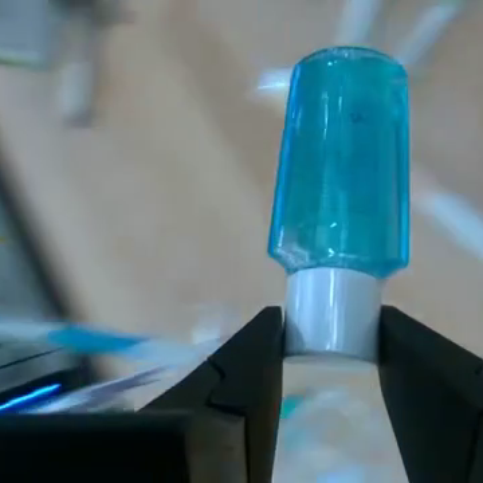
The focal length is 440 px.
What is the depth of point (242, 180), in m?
0.304
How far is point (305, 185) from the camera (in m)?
0.101
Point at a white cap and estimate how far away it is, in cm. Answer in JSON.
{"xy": [333, 294], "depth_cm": 9.3}
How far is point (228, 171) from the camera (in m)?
0.310
